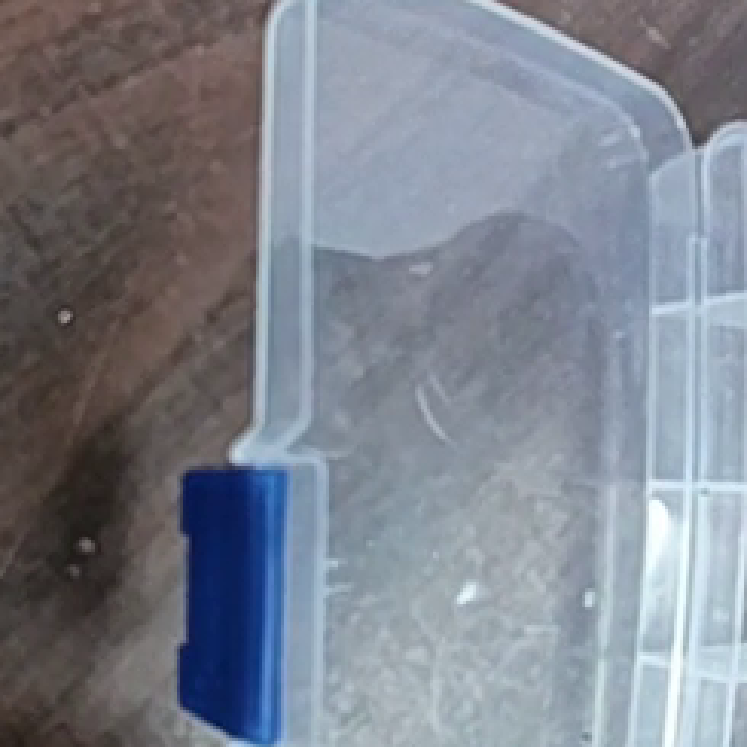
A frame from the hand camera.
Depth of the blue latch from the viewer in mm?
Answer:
91
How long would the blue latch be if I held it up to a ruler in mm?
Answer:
24
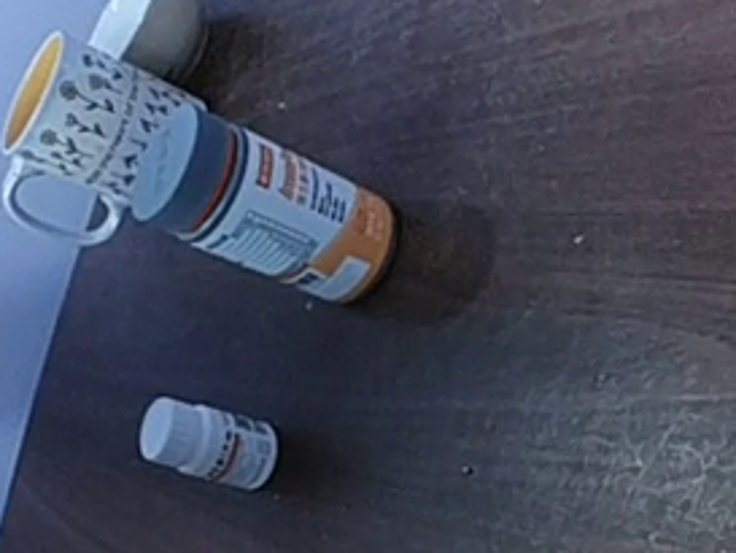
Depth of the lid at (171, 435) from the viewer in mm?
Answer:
393
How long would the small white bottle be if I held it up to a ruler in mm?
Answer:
64
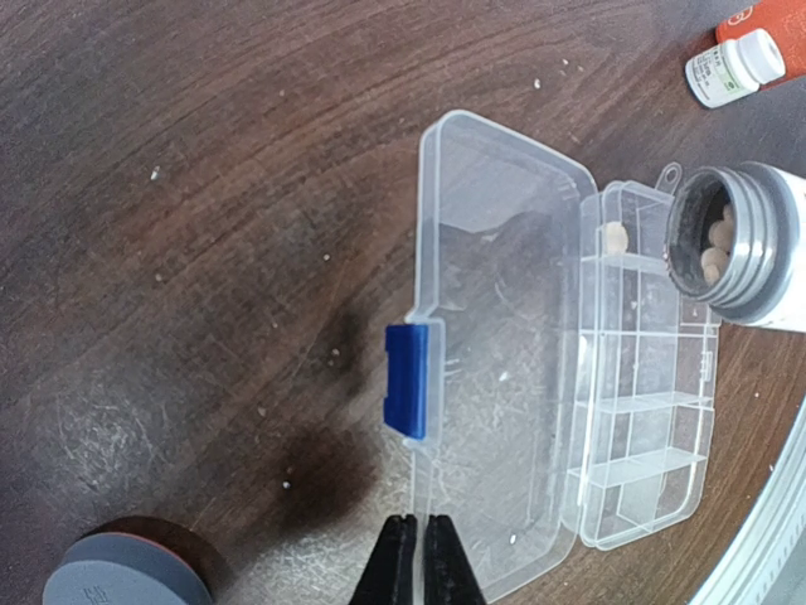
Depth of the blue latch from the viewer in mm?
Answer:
91
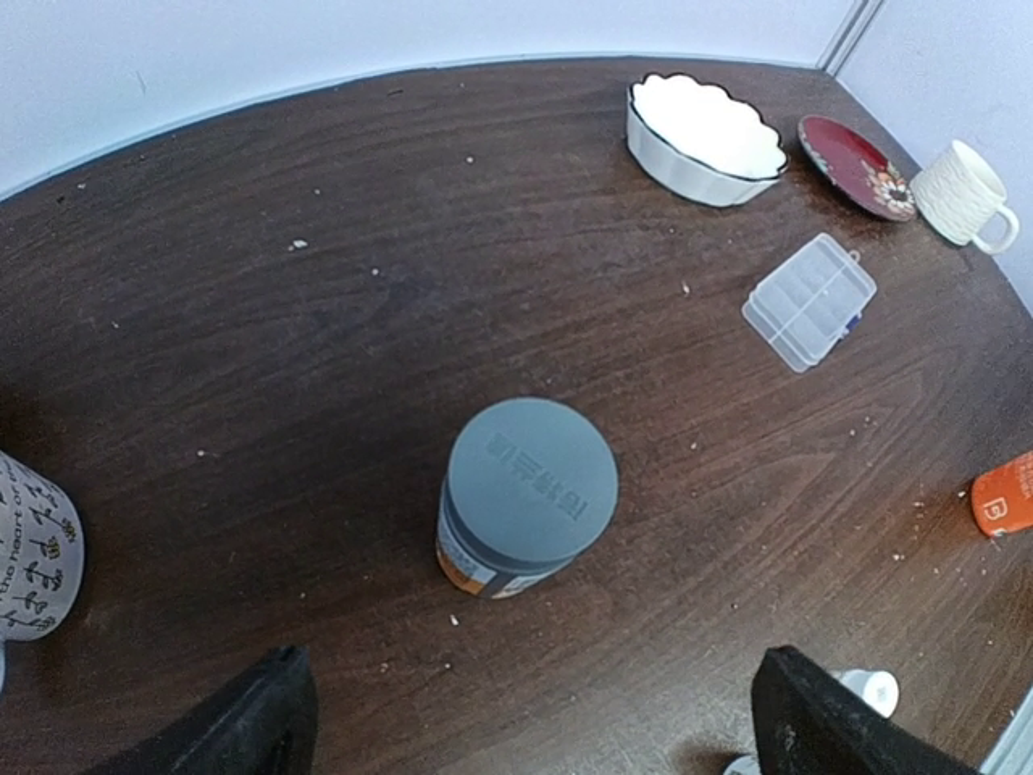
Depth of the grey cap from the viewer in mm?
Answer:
159
